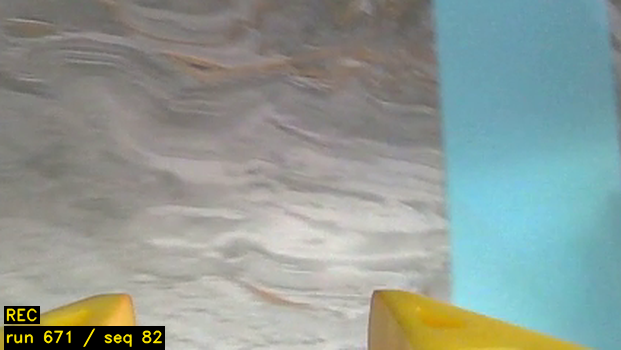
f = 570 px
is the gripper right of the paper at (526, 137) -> No.
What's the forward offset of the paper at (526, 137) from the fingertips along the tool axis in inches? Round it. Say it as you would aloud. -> Six inches.
